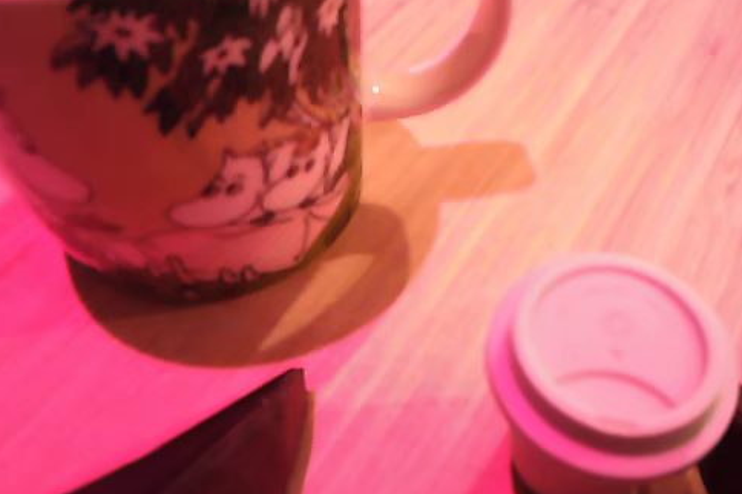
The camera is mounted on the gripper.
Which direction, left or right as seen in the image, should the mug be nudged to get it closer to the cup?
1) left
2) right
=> 2)
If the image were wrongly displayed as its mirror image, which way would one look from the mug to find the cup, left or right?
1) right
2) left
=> 2)
